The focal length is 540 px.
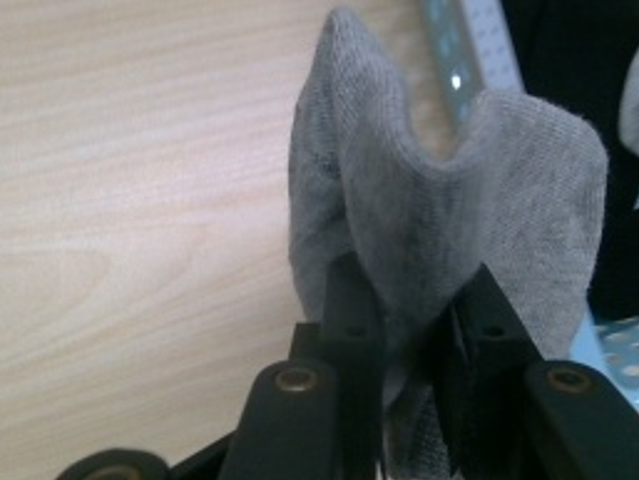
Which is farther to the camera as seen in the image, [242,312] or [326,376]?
[242,312]

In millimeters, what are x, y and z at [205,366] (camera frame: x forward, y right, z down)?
(235, -49, 55)

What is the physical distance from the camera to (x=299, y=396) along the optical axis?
0.223ft

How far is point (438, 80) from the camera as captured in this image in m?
0.24

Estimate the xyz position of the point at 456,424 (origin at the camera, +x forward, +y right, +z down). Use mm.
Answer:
(80, 21, 28)

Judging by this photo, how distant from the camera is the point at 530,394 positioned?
0.07 m

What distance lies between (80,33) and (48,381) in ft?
0.48

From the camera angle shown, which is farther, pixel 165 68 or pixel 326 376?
pixel 165 68

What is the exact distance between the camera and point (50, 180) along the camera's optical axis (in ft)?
0.75

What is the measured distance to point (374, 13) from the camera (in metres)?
0.24

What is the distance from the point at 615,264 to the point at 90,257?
227 mm

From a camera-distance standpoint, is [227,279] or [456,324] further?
[227,279]

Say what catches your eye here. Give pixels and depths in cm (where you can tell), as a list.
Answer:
- grey sock (446, 197)
- worktop (98, 197): 23.1 cm

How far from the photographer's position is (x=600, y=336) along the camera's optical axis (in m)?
0.21

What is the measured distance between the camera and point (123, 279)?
232 mm

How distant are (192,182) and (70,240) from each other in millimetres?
55

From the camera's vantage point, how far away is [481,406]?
0.08m

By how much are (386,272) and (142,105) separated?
0.18 meters
